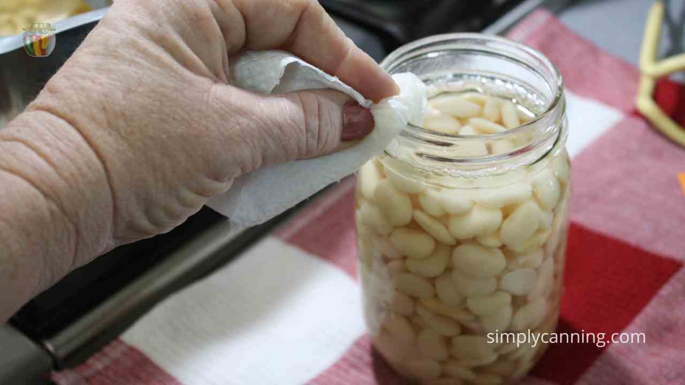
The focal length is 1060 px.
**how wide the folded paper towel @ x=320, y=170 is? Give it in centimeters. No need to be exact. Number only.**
5

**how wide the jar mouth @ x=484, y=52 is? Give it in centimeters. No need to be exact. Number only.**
7

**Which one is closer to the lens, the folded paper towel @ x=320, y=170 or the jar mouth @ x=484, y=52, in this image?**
folded paper towel

